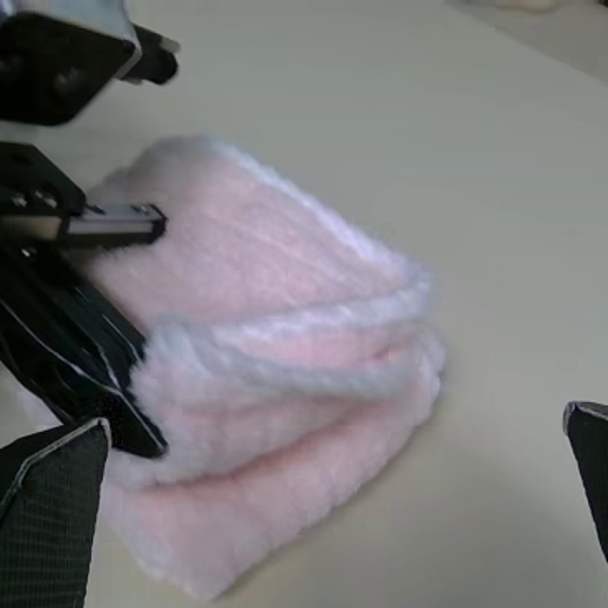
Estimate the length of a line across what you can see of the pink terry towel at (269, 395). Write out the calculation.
Actual size ≈ 13.9 cm
Opposite edges: (252, 158), (280, 546)
Size in pixels = √((280 - 252)² + (546 - 158)²) = 389 px
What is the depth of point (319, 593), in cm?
19.8
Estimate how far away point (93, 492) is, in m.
0.09
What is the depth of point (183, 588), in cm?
19.5
